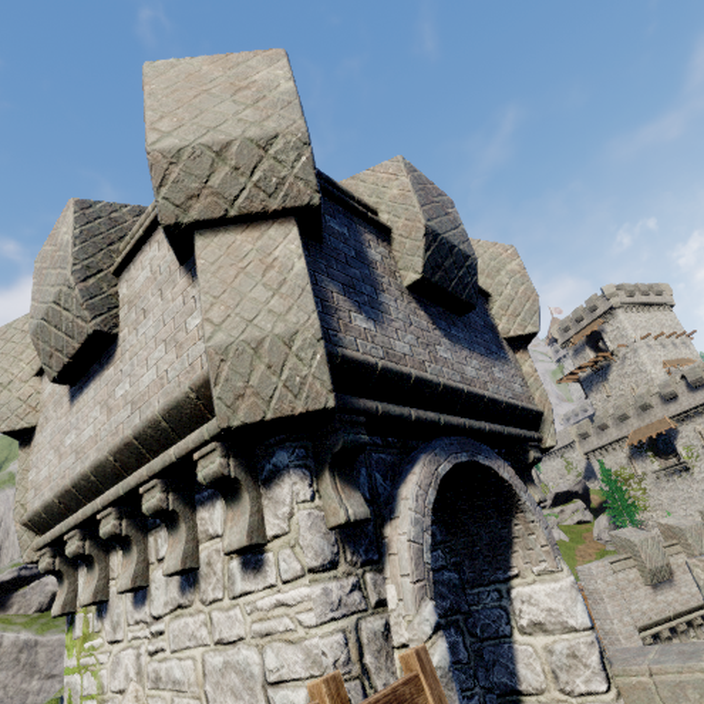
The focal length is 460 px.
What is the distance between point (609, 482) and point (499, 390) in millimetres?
52170

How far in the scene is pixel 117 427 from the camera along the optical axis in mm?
4613

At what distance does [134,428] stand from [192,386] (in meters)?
1.04

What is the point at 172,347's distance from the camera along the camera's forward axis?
411cm

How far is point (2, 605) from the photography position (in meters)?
50.6

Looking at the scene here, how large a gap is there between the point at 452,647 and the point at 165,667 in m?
4.11

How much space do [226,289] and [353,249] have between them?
5.67ft

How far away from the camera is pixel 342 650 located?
10.0 ft

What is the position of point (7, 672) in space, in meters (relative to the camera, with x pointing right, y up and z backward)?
(-34.67, -32.21, -43.91)

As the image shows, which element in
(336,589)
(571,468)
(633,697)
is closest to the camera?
(336,589)

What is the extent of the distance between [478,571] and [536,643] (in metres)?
1.07

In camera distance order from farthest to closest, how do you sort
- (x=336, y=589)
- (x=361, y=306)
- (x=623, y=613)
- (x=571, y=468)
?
1. (x=571, y=468)
2. (x=623, y=613)
3. (x=361, y=306)
4. (x=336, y=589)

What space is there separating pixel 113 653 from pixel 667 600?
22300 mm

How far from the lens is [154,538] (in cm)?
468

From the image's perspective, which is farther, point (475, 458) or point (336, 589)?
point (475, 458)

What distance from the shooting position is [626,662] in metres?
5.35

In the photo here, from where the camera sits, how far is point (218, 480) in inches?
140

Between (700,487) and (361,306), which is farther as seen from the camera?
(700,487)

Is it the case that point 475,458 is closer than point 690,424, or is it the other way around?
point 475,458

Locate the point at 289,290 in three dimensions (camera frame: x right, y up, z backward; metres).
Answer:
(-0.50, 0.48, -3.68)

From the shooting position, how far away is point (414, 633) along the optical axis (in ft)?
11.0

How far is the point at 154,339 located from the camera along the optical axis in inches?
174

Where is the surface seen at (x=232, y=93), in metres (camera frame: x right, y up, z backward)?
(-1.08, 2.32, -4.23)
